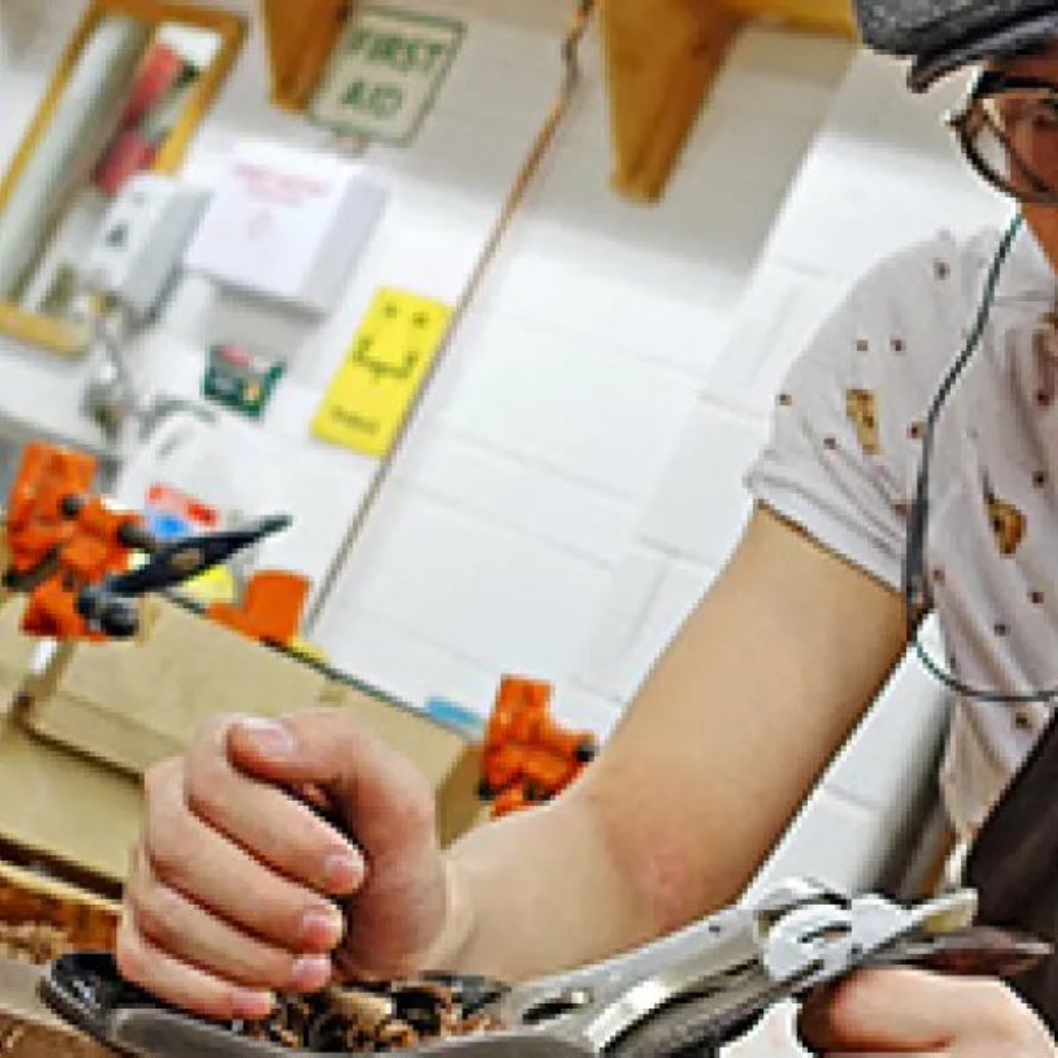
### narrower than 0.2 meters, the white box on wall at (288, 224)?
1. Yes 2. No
2

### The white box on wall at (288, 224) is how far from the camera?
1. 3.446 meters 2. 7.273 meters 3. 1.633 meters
1

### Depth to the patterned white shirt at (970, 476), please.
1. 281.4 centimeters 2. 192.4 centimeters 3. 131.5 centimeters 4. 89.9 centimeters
2

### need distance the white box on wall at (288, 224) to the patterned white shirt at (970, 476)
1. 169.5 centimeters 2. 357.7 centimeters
1

